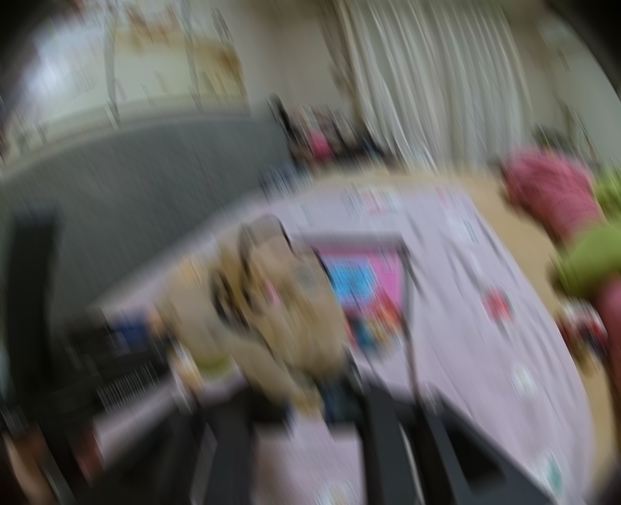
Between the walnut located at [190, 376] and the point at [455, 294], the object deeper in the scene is the point at [455, 294].
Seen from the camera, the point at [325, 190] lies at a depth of 1.14 m.
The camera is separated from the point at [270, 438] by 0.21 m.
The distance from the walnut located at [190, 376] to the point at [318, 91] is 2.93 m.
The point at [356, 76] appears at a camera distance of 1.87 m.
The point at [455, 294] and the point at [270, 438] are 0.37 m apart.
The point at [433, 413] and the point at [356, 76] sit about 2.82 m from each other.
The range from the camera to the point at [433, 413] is 0.06 m.
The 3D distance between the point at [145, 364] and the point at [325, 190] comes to 1.15 m.
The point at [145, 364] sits 0.09 m from the camera.
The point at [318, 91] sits 2.17 m from the camera.
